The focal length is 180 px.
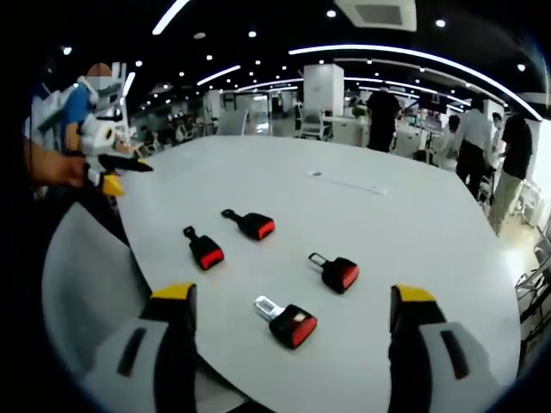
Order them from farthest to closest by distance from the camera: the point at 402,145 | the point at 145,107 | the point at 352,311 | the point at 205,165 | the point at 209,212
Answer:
the point at 145,107, the point at 402,145, the point at 205,165, the point at 209,212, the point at 352,311

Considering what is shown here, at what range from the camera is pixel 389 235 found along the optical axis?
35.3cm

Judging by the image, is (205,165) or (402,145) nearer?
(205,165)

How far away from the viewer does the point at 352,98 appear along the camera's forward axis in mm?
4838

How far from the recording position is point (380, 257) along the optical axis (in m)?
0.303

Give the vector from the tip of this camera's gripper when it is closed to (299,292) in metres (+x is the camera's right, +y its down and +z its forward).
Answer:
(0.018, 0.066, 0.133)

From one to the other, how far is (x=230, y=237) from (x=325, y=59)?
571.5 centimetres

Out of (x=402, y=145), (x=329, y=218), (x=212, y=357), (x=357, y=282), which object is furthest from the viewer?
(x=402, y=145)

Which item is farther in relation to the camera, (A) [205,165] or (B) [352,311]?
(A) [205,165]

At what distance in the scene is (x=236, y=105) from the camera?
18.027ft

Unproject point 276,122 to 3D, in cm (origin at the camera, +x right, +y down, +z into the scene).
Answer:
(-25.5, -280.8, 543.6)

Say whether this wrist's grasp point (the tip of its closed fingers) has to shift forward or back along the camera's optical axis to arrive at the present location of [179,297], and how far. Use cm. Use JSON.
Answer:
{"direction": "back", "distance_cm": 7.0}

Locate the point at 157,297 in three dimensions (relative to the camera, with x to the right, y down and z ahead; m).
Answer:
(-0.050, 0.035, 0.052)

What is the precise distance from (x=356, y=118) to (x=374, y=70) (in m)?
2.935

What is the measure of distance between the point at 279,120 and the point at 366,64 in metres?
3.401

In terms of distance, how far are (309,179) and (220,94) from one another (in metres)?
6.599

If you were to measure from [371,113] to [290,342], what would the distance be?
2.832 metres

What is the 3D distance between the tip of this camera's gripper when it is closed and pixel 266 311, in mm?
135

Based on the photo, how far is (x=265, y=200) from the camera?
498 millimetres

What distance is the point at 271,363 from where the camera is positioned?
0.539ft

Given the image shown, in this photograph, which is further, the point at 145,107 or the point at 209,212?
the point at 145,107

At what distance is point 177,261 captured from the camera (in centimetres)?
30.7

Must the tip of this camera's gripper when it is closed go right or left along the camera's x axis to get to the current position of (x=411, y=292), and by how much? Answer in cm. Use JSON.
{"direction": "right", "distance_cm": 4.7}

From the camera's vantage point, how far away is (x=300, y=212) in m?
0.440

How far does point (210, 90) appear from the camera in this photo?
5251mm

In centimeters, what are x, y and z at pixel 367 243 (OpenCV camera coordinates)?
(16.7, 7.1, 33.7)

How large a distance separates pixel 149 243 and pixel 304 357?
1.347 feet
